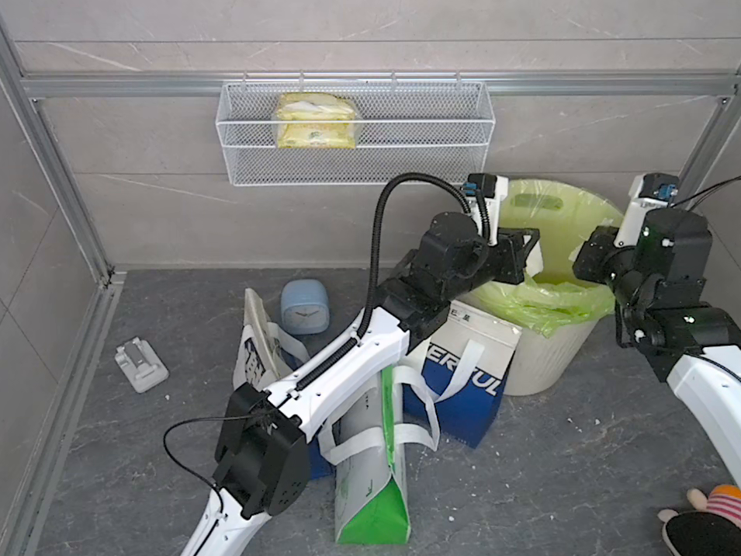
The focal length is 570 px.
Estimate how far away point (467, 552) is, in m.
0.853
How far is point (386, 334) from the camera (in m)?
0.650
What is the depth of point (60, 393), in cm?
109.9
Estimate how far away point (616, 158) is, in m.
1.060
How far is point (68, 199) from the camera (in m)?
1.091
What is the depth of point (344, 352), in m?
0.621
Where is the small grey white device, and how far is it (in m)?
(137, 360), 1.060 m
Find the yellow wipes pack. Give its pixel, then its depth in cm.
(306, 122), 88.6 cm
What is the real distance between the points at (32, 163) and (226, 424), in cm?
71.4
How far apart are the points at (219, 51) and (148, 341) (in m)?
0.542
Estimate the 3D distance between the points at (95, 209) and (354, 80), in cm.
59.7
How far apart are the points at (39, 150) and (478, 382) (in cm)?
85.7
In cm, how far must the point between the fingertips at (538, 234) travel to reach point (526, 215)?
17.5
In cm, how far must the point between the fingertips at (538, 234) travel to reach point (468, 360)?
20.7
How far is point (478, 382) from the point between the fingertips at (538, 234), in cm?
23.4
